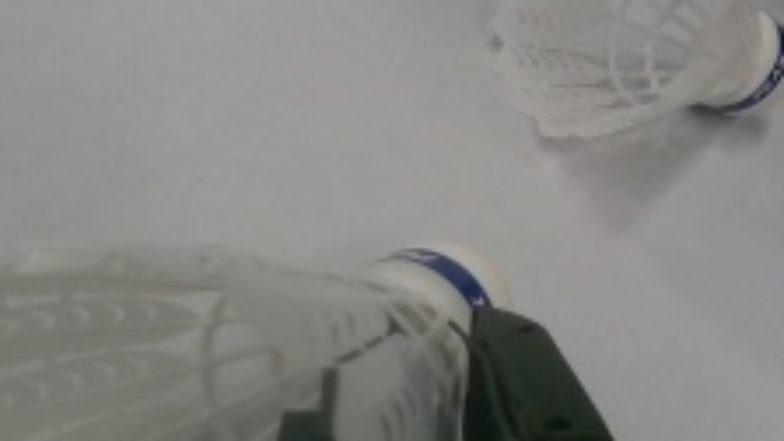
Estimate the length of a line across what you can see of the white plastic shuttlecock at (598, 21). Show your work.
Actual size ≈ 6.9 cm
Endpoints: (495, 21), (771, 21)
Size in the image = 771 − 495 = 276 px
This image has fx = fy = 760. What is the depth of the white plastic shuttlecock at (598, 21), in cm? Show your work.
Distance from the camera = focal length × actual size ÷ size in the image = 760 × 6.9 ÷ 276 = 19.0 cm
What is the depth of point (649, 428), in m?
0.147
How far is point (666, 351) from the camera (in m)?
0.159
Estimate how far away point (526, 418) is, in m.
0.078
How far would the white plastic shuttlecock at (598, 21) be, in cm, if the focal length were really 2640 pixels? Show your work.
Distance from the camera = focal length × actual size ÷ size in the image = 2640 × 6.9 ÷ 276 = 66.0 cm
